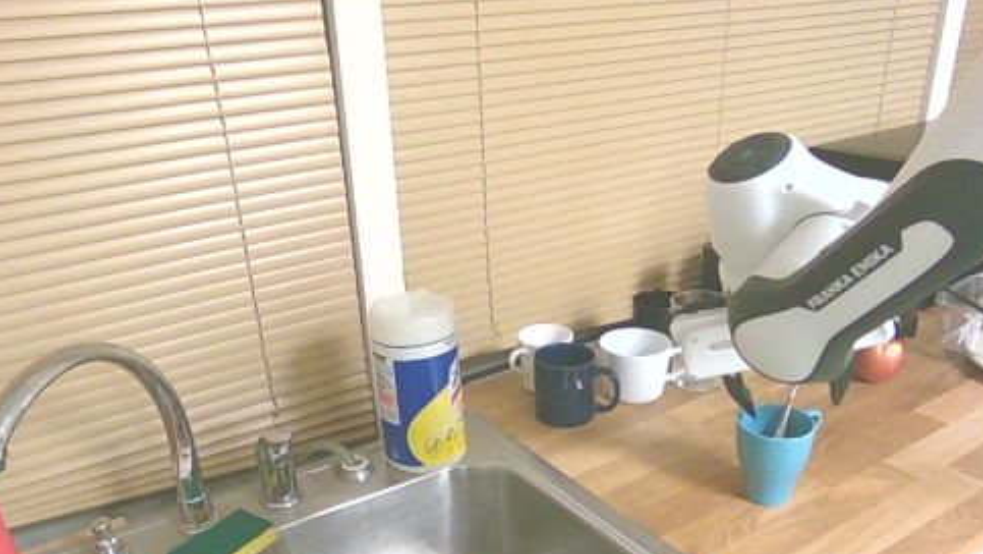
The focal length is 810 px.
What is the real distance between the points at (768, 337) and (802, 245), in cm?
7.7
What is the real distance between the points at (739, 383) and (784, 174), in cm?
28.0
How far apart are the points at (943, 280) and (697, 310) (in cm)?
30.7
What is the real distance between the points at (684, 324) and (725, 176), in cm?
18.8
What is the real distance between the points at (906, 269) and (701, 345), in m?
0.311
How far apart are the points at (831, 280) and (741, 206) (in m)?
0.138
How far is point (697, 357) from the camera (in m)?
0.822
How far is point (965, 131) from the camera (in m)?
0.452
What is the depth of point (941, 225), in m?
0.470
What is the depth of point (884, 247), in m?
0.501
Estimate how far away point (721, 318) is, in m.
0.793
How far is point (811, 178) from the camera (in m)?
0.635
